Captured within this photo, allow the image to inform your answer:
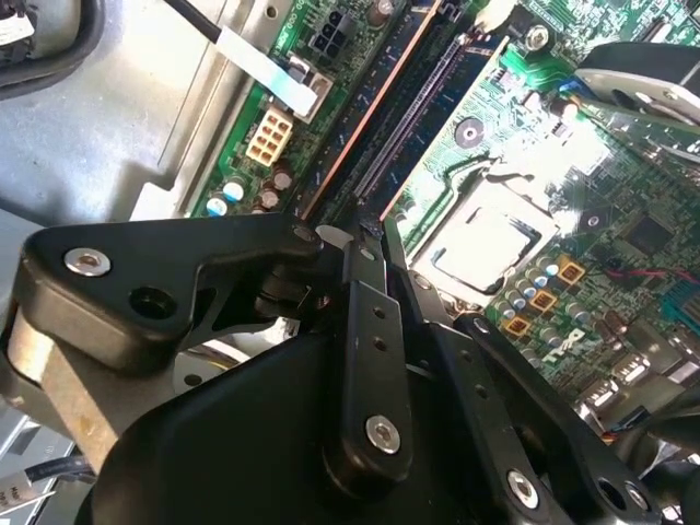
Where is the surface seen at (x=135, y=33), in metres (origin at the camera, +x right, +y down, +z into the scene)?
(-0.080, -0.086, 0.161)

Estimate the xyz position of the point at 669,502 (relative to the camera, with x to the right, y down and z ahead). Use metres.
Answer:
(0.131, 0.098, 0.175)

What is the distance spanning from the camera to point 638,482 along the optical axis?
86mm

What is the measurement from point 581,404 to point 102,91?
0.30 meters

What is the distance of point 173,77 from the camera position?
16.9 centimetres

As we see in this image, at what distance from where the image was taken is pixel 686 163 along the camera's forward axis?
13.7 cm

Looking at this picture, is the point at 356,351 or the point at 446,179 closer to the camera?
the point at 356,351

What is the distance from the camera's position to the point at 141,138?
17.9cm

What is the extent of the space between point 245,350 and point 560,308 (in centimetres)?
16.4

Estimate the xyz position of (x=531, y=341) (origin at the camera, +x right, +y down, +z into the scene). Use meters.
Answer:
(0.098, 0.043, 0.231)

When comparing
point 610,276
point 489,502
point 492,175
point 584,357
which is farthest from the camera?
point 584,357

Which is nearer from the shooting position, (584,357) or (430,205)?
(430,205)

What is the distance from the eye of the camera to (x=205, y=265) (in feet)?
0.28

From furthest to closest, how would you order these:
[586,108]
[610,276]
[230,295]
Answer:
1. [610,276]
2. [586,108]
3. [230,295]

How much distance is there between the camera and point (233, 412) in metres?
0.06

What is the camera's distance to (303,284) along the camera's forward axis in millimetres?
109

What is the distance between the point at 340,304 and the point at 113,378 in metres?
0.05

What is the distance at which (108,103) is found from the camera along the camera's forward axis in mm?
172

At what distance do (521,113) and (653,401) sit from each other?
0.499ft

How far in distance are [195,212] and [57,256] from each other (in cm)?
11.5

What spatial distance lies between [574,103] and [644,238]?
86 mm

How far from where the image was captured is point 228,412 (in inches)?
2.52

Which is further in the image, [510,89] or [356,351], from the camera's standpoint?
[510,89]
